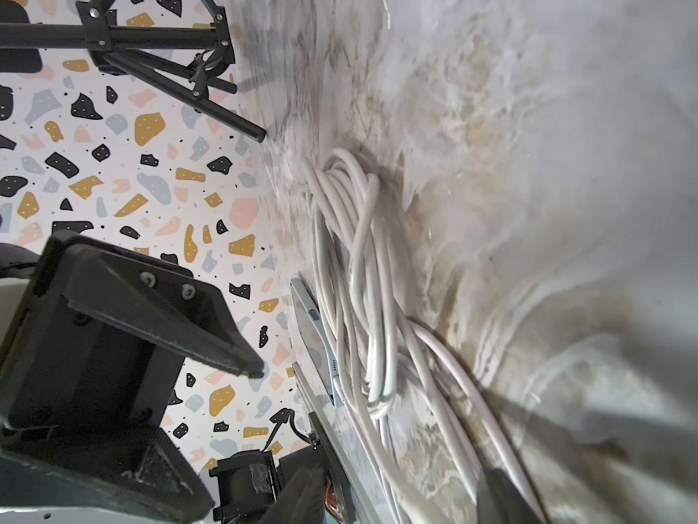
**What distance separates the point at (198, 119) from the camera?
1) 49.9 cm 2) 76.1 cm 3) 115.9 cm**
2

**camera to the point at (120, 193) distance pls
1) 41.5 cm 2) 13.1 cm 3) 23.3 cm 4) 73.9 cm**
4

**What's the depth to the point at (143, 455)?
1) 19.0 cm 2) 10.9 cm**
1

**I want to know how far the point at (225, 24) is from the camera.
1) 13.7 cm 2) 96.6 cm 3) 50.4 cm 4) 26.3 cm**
3

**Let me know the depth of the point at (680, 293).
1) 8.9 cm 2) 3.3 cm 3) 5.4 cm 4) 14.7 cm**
3

